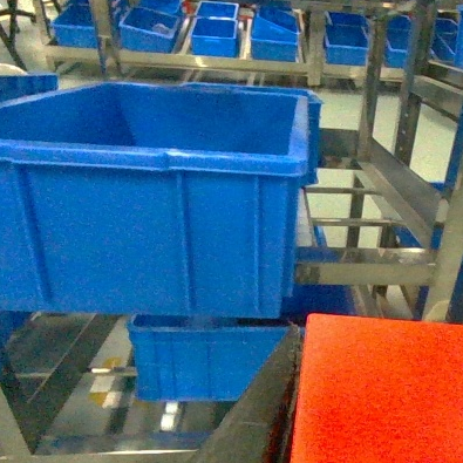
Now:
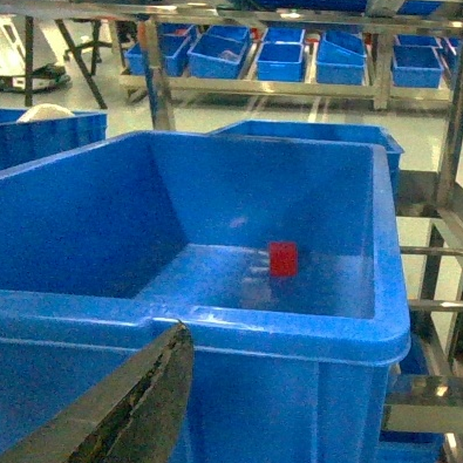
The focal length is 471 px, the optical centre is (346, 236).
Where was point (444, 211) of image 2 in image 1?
[363, 163]
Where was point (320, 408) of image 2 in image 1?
[260, 211]
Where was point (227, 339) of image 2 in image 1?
[209, 160]
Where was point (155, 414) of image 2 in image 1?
on the gripper
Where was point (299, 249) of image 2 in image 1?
hidden
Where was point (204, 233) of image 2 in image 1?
hidden
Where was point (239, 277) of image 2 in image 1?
hidden
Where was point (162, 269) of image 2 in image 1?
hidden
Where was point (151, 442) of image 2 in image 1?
on the gripper
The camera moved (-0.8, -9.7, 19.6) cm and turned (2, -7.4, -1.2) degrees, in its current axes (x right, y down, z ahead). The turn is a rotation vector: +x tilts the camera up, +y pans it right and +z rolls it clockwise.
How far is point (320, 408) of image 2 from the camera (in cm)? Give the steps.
Match in image 1: (260, 211)
Lens distortion: small
Corrected for the turn = (260, 211) rotated by (-2, 7.4, 1.2) degrees = (322, 227)
Shift in y = 227 - 408 = -181 px
Pixels from centre = 227 - 236 = -9 px
Depth = (focal length * move down - pixels from centre * move ahead) / shift = (471 * (-9.7) - (-9) * 19.6) / (-181) = (-4568.7 - (-176.4)) / (-181) = -4392.3 / (-181) = 24.3 cm
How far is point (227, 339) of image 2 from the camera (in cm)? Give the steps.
Match in image 1: (209, 160)
Lens distortion: small
Corrected for the turn = (209, 160) rotated by (-2, 7.4, 1.2) degrees = (275, 177)
Shift in y = 177 - 339 = -162 px
Pixels from centre = 177 - 236 = -59 px
Depth = (focal length * move down - pixels from centre * move ahead) / shift = (471 * (-9.7) - (-59) * 19.6) / (-162) = (-4568.7 - (-1156.4)) / (-162) = -3412.3 / (-162) = 21.1 cm
